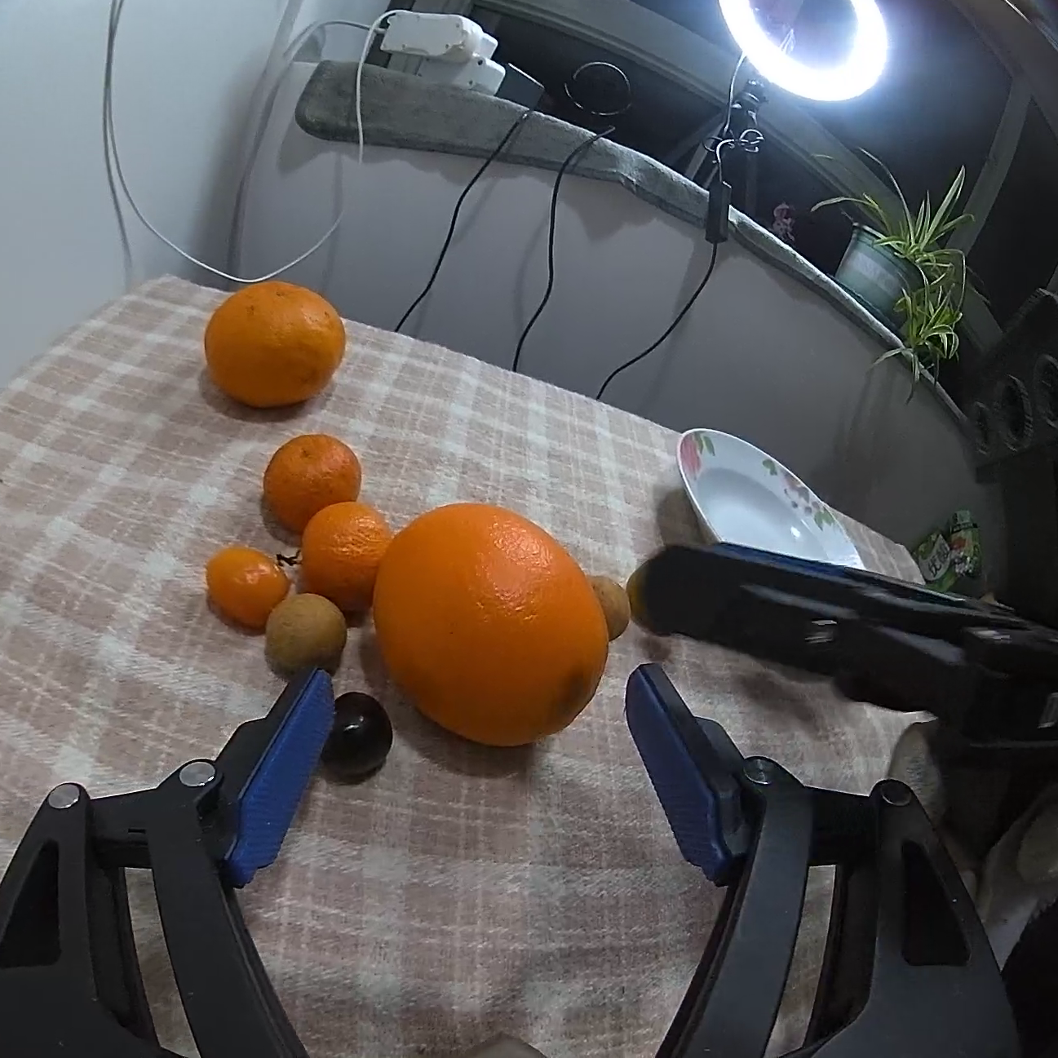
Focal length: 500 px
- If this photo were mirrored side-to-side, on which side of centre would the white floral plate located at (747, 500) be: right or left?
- left
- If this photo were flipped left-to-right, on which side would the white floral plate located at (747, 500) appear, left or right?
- left
